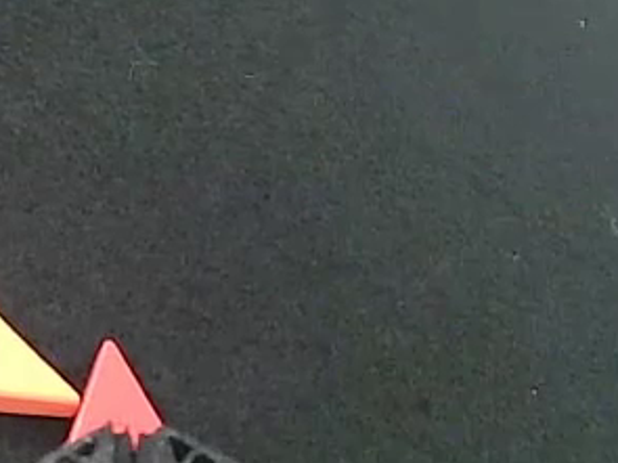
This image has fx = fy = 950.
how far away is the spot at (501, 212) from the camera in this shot 29.3 centimetres
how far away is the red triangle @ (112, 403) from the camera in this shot 20.3 centimetres
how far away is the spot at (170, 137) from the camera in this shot 25.7 centimetres
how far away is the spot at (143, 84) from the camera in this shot 26.4 centimetres
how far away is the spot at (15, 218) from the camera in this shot 22.1 centimetres
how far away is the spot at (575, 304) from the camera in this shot 28.3 centimetres
